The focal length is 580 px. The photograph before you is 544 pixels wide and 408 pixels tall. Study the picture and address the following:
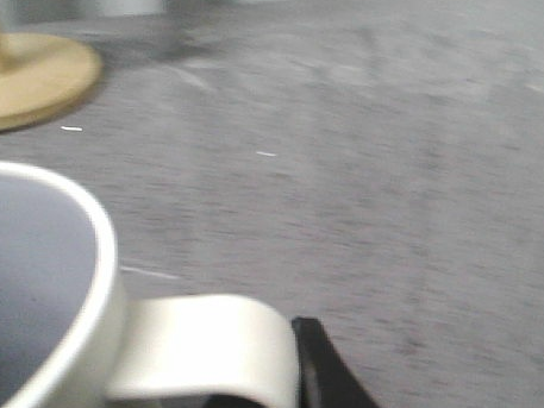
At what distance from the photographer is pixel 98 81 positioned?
1.289 feet

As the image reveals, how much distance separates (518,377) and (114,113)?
0.264 m

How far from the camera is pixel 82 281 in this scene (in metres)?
0.109

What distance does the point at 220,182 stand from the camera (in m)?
0.293

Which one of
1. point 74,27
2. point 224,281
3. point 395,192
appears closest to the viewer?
point 224,281

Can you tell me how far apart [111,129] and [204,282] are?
0.473ft

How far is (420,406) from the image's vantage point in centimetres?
18.8

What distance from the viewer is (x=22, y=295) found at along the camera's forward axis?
0.386 feet

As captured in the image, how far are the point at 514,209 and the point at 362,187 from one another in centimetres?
7.0

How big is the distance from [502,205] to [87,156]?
212mm

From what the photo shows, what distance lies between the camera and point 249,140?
1.071ft

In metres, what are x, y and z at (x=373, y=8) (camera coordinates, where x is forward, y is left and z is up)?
(0.498, -0.086, 0.165)

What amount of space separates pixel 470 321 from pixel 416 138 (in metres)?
0.134

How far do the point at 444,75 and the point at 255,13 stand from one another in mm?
185

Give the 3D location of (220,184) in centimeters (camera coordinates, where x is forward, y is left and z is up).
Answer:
(29.1, 2.5, 0.9)

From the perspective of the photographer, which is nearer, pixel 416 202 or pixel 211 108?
pixel 416 202

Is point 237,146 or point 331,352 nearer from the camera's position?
point 331,352

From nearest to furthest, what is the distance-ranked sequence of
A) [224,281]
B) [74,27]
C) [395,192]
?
[224,281] → [395,192] → [74,27]

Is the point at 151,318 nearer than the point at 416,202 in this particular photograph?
Yes

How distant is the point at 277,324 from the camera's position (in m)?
0.092

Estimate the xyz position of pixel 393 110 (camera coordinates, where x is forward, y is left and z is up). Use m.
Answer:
(0.351, -0.073, 0.056)

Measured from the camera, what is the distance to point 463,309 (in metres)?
0.221

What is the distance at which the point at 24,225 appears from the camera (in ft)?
0.362
